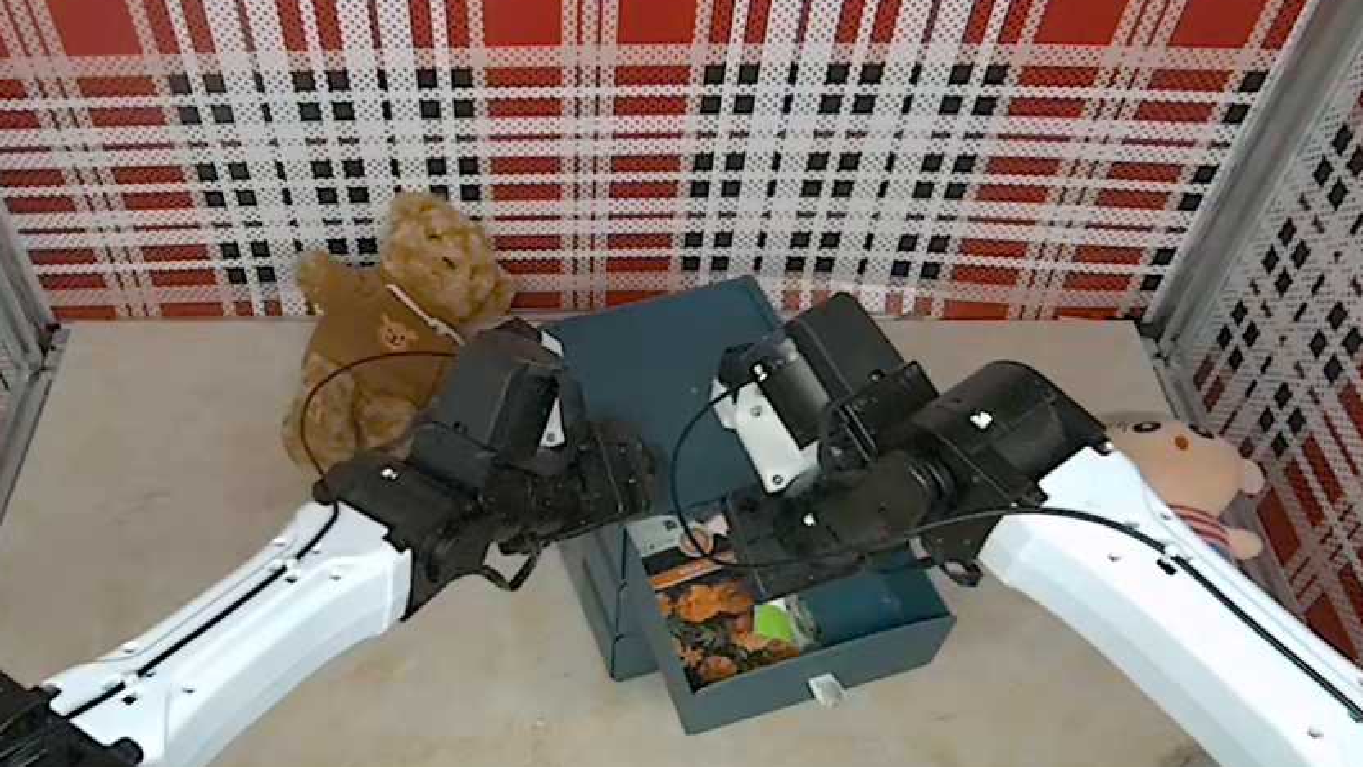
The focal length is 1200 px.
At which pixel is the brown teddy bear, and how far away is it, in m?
(387, 331), 1.120 m
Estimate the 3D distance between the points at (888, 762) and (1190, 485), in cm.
36.5
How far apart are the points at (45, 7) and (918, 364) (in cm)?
79.6
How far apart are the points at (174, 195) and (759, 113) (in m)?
0.568
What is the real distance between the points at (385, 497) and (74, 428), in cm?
66.7
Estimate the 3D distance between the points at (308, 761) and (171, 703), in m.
0.467
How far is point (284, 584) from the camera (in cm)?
55.5
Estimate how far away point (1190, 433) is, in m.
1.029
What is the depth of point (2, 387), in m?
1.249
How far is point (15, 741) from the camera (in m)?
0.496
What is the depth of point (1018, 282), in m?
1.251
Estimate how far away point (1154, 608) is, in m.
0.476
